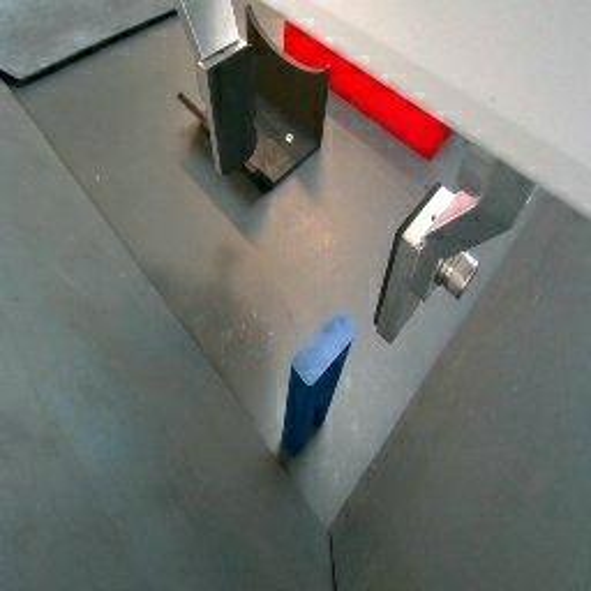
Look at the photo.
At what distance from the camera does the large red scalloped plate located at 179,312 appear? large red scalloped plate not visible
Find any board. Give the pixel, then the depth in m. 370,95, 0.430 meters
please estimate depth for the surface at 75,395 0.189 meters
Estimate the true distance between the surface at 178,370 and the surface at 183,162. 0.206 meters
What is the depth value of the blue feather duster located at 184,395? not in view
